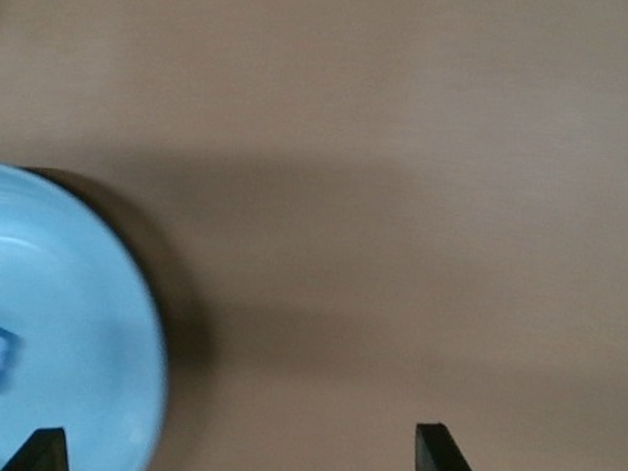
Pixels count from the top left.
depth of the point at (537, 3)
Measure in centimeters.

Maybe 25.9 cm.

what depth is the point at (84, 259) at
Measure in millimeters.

The point at (84, 259) sits about 286 mm away.

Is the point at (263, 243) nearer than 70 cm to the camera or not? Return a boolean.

True

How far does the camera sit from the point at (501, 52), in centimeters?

26.3 cm, roughly.

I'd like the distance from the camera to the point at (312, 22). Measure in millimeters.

Approximately 271 mm.

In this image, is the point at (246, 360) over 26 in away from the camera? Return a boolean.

False

